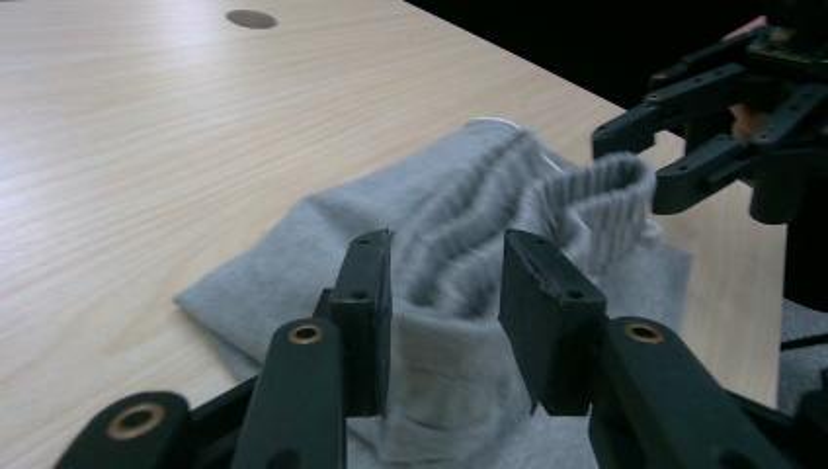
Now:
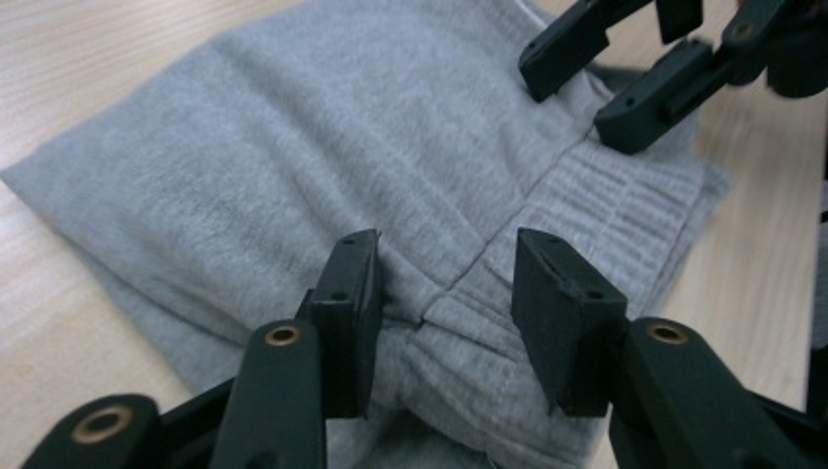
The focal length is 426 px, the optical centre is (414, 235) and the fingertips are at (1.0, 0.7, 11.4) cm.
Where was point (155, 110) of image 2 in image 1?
[289, 241]
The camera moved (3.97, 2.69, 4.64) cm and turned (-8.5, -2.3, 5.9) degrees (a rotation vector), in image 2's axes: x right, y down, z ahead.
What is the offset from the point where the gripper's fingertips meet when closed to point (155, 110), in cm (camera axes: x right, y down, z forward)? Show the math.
In image 1: (289, 241)
Lens distortion: small
Corrected for the turn = (289, 241) rotated by (8.5, 2.3, -5.9) degrees = (305, 190)
Disparity in x = 305 - 155 = 150 px
Pixels from centre = 305 - 414 = -109 px
Depth = (focal length * move right - pixels from centre * move ahead) / disparity = (426 * 3.97 - (-109) * 4.64) / 150 = (1691.22 - (-505.76)) / 150 = 2196.98 / 150 = 14.6 cm
Right of the camera = (x - centre x) * depth / focal length = (155 - 414) * 14.6 / 426 = -8.9 cm
Down from the camera = (y - centre y) * depth / focal length = (110 - 235) * 14.6 / 426 = -4.3 cm
From the fingertips = (right, down, depth) - fingertips = (-8.9, -4.3, 14.6) - (1.0, 0.7, 11.4) = (-9.9, -5.0, 3.2) cm
Between the fingers? no
